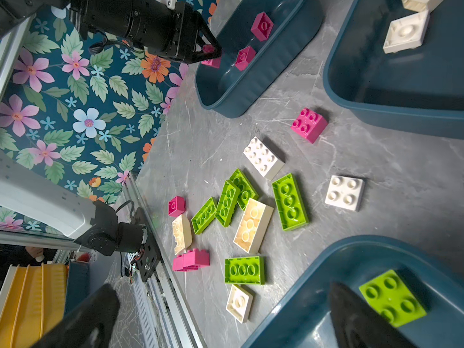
In the camera image, which way does the gripper travel when it goes straight from the square green brick @ (386,294) over to the pink brick @ (310,123): left or right? Format: JSON
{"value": "left"}

First claim: the square green brick @ (386,294) is closer to the camera than the pink brick @ (310,123). Second claim: the pink brick @ (310,123) is closer to the camera than the square green brick @ (386,294). Which should be rejected, the second claim or the first claim? Format: JSON
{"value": "the second claim"}

A time-of-flight sensor at the camera times light round trips. Which gives the shorter round trip: the square green brick @ (386,294) or the pink brick @ (310,123)? Format: JSON
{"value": "the square green brick"}

Which way should a wrist camera swing, right or left, to re-center its view from the pink brick @ (310,123) to the square green brick @ (386,294)? Format: JSON
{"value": "right"}

